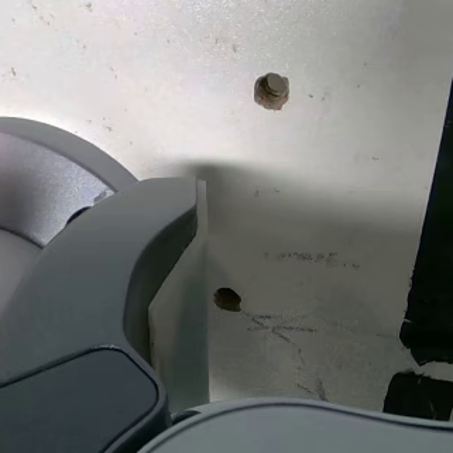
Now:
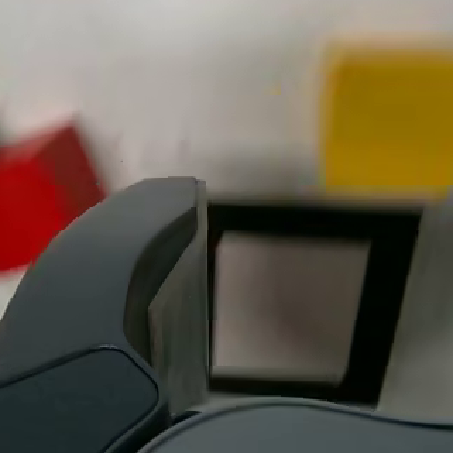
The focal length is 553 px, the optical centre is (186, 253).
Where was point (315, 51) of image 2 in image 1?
out of view
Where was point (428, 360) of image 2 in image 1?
out of view
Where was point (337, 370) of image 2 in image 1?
out of view
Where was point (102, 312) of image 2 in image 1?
on the gripper
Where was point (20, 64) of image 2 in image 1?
out of view
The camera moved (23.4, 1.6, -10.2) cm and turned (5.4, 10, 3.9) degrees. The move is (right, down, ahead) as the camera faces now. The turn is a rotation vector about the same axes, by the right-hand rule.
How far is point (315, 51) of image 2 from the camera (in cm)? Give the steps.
Match in image 1: out of view, so can't triangulate
Depth ≈ 18.0 cm
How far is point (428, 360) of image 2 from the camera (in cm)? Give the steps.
Match in image 1: out of view, so can't triangulate
Depth ≈ 23.2 cm
